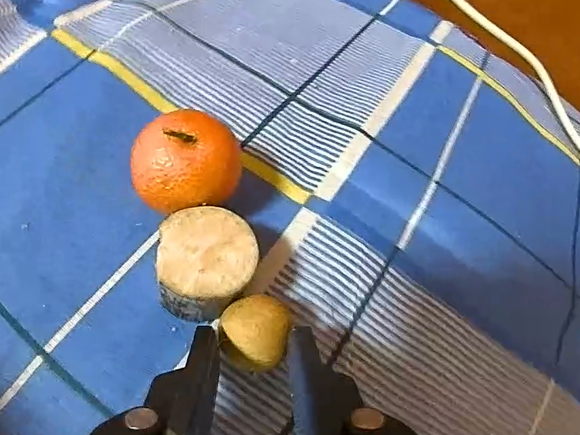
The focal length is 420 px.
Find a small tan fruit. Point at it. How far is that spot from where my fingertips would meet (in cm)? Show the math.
Where the fingertips would meet: pixel (256, 342), depth ≈ 12.9 cm
Small tan fruit: pixel (256, 330), depth ≈ 11.4 cm
Ahead = object depth − fingertip depth = 11.4 − 12.9 = -1.5 cm
Right of the fingertips ≈ 0.0 cm
Down from the fingertips ≈ -0.8 cm
Straight-line distance = √(ahead² + right² + down²) = √((-1.5)² + 0.0² + (-0.8)²) = 1.7 cm
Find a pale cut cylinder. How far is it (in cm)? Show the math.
Pixel: (207, 259)
Opposite edges: (155, 257), (256, 271)
Apparent span = √((256 − 155)² + (271 − 257)²) = 102 px
Physical span ≈ 3.0 cm
Distance from the camera = focal length × physical span ÷ apparent span = 420 × 3.0 ÷ 102 = 12.4 cm
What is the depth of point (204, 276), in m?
0.118
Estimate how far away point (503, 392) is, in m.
0.132
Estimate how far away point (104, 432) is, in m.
0.071
